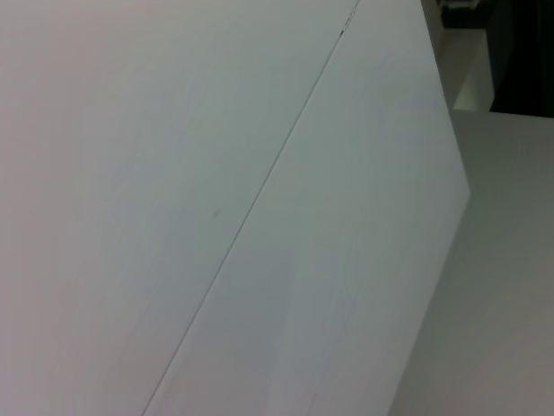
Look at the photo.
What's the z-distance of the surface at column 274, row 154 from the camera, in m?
0.700 metres
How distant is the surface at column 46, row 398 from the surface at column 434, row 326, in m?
1.079 metres
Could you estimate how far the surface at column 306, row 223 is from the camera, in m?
0.801 metres
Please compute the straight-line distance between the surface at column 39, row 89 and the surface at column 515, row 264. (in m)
1.294 metres
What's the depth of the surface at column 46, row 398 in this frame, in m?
0.479 metres
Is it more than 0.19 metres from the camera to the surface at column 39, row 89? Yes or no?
yes
